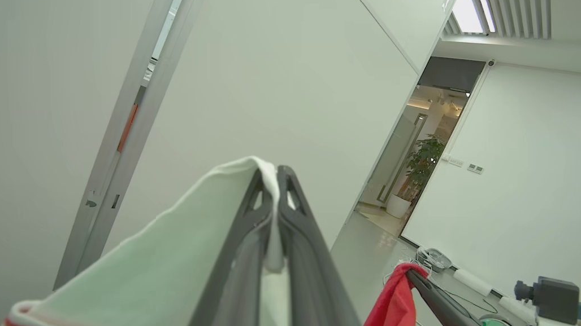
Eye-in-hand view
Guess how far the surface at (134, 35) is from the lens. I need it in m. Close to 0.494 m.
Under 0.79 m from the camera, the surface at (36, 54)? yes
